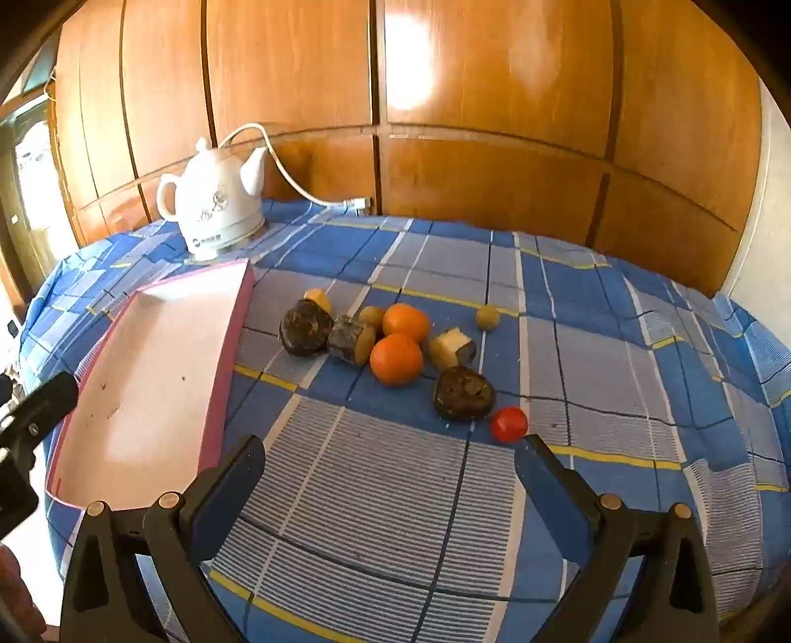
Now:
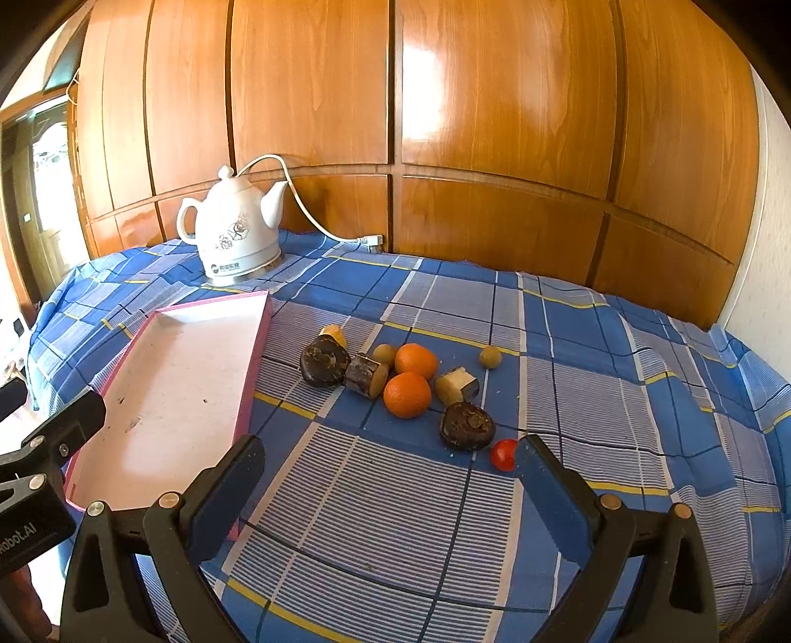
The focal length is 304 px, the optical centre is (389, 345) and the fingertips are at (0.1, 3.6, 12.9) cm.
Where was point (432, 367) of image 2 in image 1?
[424, 329]
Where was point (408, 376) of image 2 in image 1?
[397, 338]
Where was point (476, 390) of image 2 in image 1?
[473, 353]
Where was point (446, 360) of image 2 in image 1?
[439, 321]
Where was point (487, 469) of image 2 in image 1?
[487, 441]
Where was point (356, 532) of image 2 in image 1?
[343, 516]
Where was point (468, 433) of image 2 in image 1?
[465, 401]
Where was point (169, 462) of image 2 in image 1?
[148, 444]
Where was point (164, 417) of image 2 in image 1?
[143, 399]
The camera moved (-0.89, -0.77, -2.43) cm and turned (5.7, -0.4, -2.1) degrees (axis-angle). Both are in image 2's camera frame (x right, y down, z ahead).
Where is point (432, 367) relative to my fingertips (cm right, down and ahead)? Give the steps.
Same point in image 1: (424, 329)
Lens distortion: small
Without the rotation = (424, 329) rotated by (-5.7, 0.4, 2.1) degrees = (426, 361)
Parallax in x = 426 - 432 = -6 px, too small to triangulate
Depth by eye ~ 27.6 cm
Right of the camera = (x - centre x) * depth / focal length = (432 - 389) * 27.6 / 304 = 3.9 cm
Down from the camera = (y - centre y) * depth / focal length = (367 - 345) * 27.6 / 304 = 2.0 cm
From the fingertips = (right, down, depth) - fingertips = (3.9, 2.0, 27.6) - (0.1, 3.6, 12.9) = (3.8, -1.6, 14.7) cm
Between the fingers? no
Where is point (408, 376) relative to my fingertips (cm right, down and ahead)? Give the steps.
Same point in image 1: (397, 338)
Lens distortion: small
Without the rotation = (397, 338) rotated by (-5.7, 0.4, 2.1) degrees = (399, 369)
Parallax in x = 399 - 408 = -9 px, too small to triangulate
Depth by eye ~ 25.2 cm
Right of the camera = (x - centre x) * depth / focal length = (408 - 389) * 25.2 / 304 = 1.6 cm
Down from the camera = (y - centre y) * depth / focal length = (376 - 345) * 25.2 / 304 = 2.6 cm
From the fingertips = (right, down, depth) - fingertips = (1.6, 2.6, 25.2) - (0.1, 3.6, 12.9) = (1.5, -1.0, 12.3) cm
Between the fingers? no
